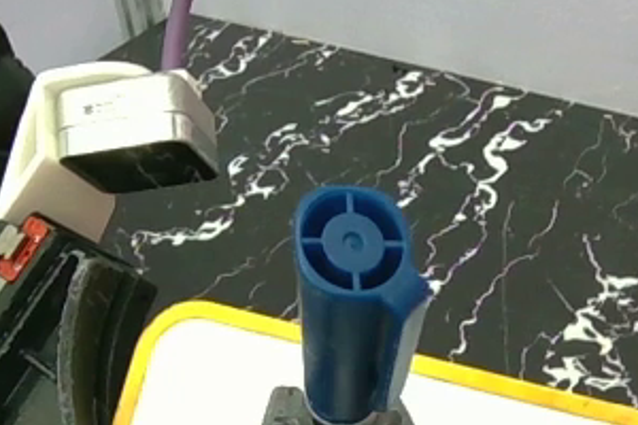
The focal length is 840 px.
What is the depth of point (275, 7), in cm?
74.6
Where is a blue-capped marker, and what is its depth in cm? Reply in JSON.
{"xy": [362, 290], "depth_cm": 7.9}
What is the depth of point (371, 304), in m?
0.078
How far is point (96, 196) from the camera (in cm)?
27.5
